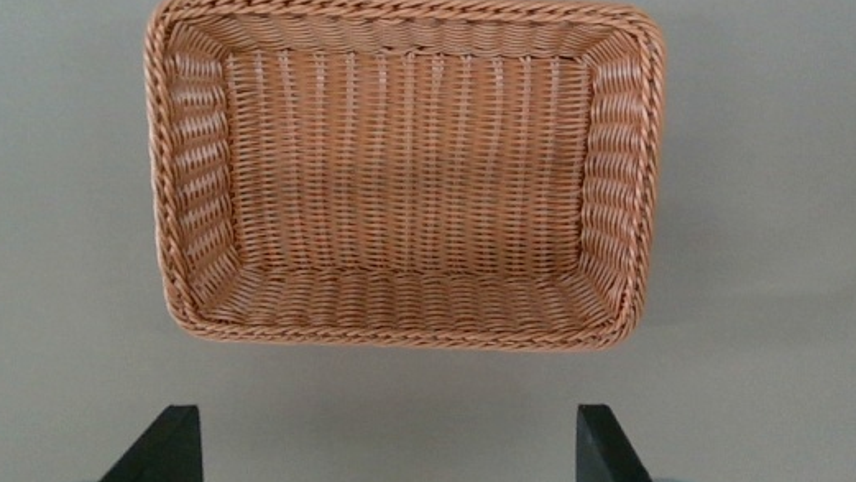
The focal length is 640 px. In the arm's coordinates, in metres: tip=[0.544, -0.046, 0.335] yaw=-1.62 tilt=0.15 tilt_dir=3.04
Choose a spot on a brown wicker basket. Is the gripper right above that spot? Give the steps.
Brown wicker basket: pixel (386, 170)
Spot straight below the gripper: (420, 155)
Error right in the image: about -0.026 m
Error up in the image: about -0.010 m
Image right, in the arm's axes = (cos(yaw), sin(yaw)) = (cos(-1.62), sin(-1.62)) = (-0.049, -0.999)
Image up, in the arm's axes = (-sin(yaw), cos(yaw)) = (0.999, -0.049)
Move = error right * image right + error up * image up = -0.026 * (-0.049, -0.999) + (-0.010) * (0.999, -0.049) = (-0.009, 0.026) m
New position = tip + move = (0.544, -0.046) + (-0.009, 0.026) = (0.535, -0.020) m
Length of the move = sqrt((-0.009)^2 + 0.026^2) = 0.028 m
Lined up (within 0.02 m)? 0.028 >= 0.02, so no
